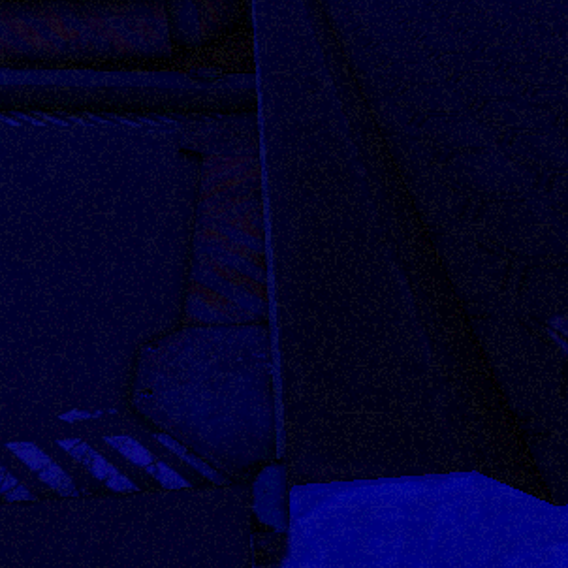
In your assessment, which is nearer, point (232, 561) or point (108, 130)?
point (232, 561)

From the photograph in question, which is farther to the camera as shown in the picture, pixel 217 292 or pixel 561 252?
pixel 217 292

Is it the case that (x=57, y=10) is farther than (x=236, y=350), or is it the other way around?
(x=57, y=10)

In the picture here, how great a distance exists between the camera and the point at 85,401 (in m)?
2.17

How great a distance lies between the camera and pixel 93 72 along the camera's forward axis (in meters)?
4.68

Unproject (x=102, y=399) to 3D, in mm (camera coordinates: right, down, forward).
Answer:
(-622, 412, 2171)

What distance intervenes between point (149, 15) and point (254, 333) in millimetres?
3542

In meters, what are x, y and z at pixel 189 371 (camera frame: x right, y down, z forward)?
(-0.34, 0.33, 2.23)

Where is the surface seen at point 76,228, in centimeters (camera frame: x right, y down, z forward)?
(-101, -26, 313)

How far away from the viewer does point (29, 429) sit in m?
2.07

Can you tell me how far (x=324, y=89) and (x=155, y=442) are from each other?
1.58 m

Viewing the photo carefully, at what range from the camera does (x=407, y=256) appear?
156cm

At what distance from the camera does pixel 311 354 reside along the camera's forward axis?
4.02 feet

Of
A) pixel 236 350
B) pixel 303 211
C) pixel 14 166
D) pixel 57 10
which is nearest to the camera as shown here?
pixel 303 211

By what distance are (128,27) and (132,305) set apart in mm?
3190

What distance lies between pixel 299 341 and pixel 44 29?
14.8ft

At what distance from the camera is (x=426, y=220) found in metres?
1.91

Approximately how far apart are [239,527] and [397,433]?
72 cm

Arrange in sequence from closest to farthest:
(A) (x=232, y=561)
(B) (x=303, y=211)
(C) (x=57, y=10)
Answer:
1. (A) (x=232, y=561)
2. (B) (x=303, y=211)
3. (C) (x=57, y=10)

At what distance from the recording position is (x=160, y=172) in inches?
144

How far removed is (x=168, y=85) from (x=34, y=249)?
1983mm

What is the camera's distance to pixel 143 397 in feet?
6.99

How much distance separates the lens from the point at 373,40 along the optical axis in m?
3.74
